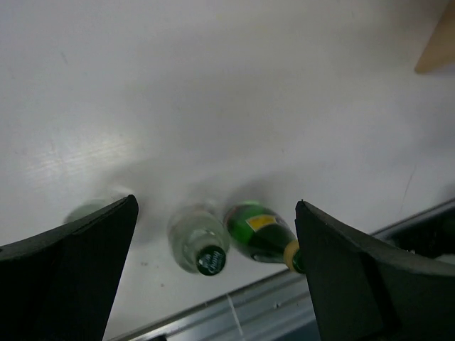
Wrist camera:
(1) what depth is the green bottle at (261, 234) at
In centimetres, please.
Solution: around 29.5 centimetres
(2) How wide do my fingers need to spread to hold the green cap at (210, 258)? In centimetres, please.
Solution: around 2.5 centimetres
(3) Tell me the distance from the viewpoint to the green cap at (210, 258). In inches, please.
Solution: around 9.4 inches
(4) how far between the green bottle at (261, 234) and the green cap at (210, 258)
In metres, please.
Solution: around 0.077 metres
